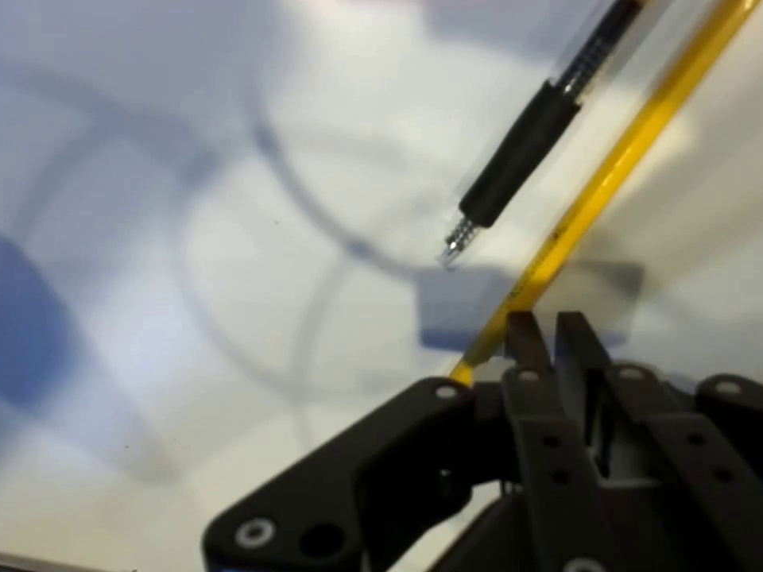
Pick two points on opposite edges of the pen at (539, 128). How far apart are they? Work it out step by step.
Real size ≈ 1.1 cm
Opposite edges: (520, 114), (556, 141)
Size in the image = √((556 − 520)² + (141 − 114)²) = 45 px
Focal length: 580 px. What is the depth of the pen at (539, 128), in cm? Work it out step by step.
Distance = focal length × real size ÷ size in the image = 580 × 1.1 ÷ 45 = 14.2 cm
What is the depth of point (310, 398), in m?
0.196
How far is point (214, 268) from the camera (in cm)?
17.2
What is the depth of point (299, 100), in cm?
14.9
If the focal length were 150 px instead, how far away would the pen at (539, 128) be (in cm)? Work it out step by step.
Distance = focal length × real size ÷ size in the image = 150 × 1.1 ÷ 45 = 3.7 cm
